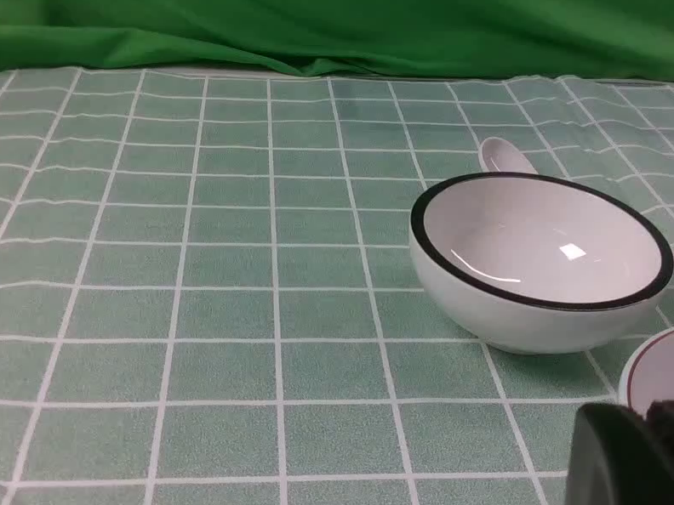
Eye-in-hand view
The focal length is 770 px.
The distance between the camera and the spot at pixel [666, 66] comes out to 64.5 centimeters.
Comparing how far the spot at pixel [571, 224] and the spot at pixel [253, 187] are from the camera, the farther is the spot at pixel [253, 187].
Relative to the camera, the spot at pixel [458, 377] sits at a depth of 33.6 centimeters.
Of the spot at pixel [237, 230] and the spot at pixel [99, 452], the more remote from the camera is the spot at pixel [237, 230].
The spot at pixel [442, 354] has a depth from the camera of 34.8 centimeters.
